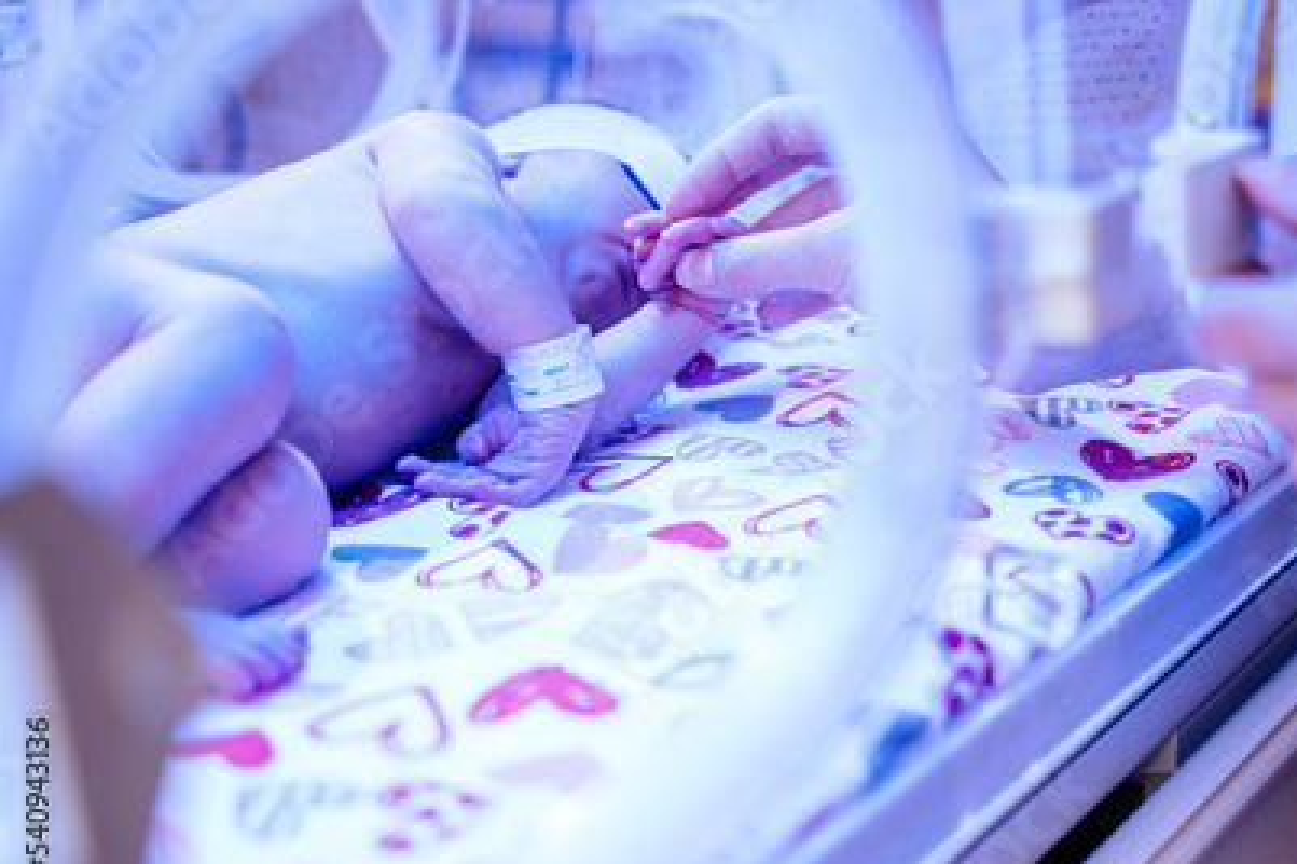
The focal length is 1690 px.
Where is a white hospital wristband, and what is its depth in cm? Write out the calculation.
Position in the image: (554, 373)
Edge pixels: (512, 386), (593, 360)
Apparent size = √((593 − 512)² + (386 − 360)²) = 85 px
Physical size ≈ 3.8 cm
Distance = focal length × physical size / apparent size = 1690 × 3.8 / 85 = 75.6 cm
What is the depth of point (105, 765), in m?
0.436
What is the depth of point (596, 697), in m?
0.577
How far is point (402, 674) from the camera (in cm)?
58.8
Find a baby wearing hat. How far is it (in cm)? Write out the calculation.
Position in the image: (367, 347)
Edge pixels: (88, 503), (684, 160)
Apparent size = √((684 − 88)² + (503 − 160)²) = 688 px
Physical size ≈ 29.8 cm
Distance = focal length × physical size / apparent size = 1690 × 29.8 / 688 = 73.2 cm
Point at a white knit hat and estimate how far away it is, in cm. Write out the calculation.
Position in the image: (596, 137)
Edge pixels: (490, 127), (687, 163)
Apparent size = √((687 − 490)² + (163 − 127)²) = 200 px
Physical size ≈ 10.8 cm
Distance = focal length × physical size / apparent size = 1690 × 10.8 / 200 = 91.3 cm
